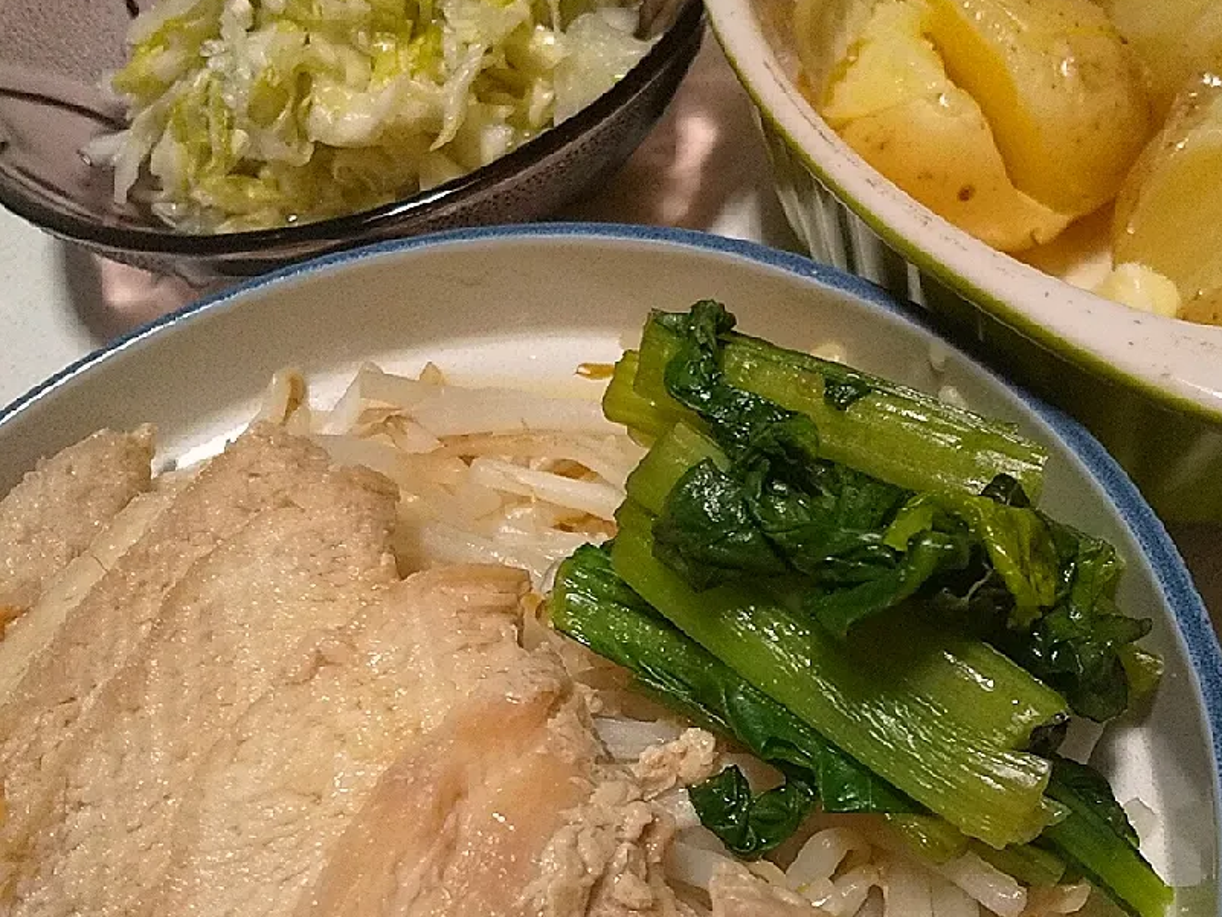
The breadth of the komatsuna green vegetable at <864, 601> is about 6.5 cm.
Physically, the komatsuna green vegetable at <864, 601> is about 10.0 cm in length.
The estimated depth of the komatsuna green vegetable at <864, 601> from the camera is 25.4 cm.
